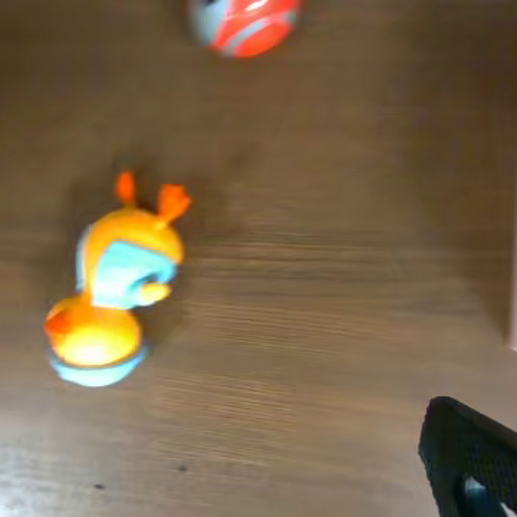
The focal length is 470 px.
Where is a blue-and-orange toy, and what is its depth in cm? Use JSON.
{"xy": [132, 252], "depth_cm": 24.5}
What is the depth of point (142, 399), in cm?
29.8
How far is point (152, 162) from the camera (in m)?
0.30
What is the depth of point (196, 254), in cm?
29.4
